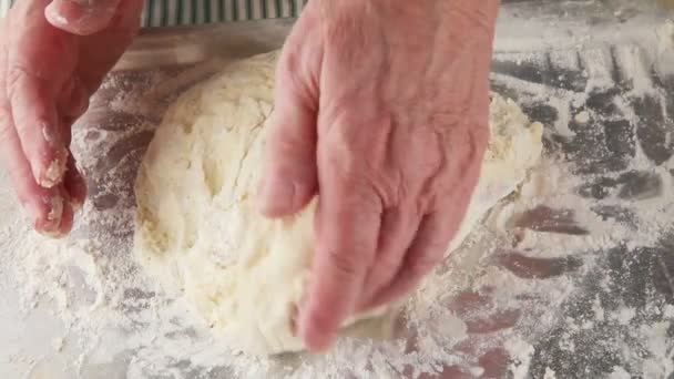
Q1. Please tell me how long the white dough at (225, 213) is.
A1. around 220 mm

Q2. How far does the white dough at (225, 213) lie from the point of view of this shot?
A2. Roughly 616 mm.

